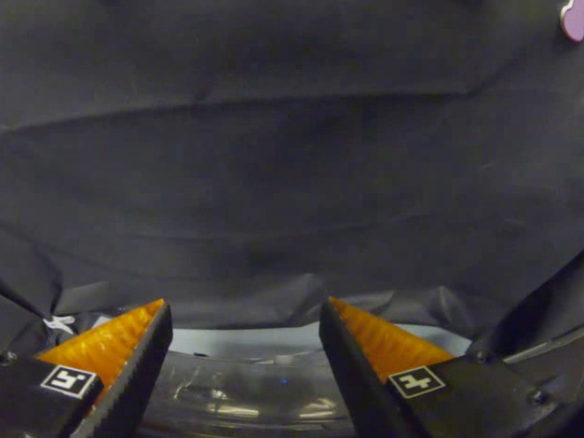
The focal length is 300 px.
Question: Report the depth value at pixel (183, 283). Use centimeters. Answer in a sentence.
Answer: Pixel (183, 283) sits 77.2 cm from the camera.

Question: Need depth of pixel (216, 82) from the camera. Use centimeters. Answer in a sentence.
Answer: Pixel (216, 82) is at a depth of 24.6 cm.

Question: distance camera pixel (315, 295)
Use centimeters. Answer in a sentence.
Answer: Pixel (315, 295) lies at roughly 89.2 cm from the camera.

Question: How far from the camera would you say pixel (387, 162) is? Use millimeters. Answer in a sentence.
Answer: Pixel (387, 162) is at a depth of 378 mm.

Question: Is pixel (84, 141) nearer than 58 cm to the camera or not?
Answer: Yep.

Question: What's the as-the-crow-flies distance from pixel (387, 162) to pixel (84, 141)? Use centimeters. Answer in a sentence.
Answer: Measured in 3D, the distance from pixel (387, 162) to pixel (84, 141) is 38.8 cm.

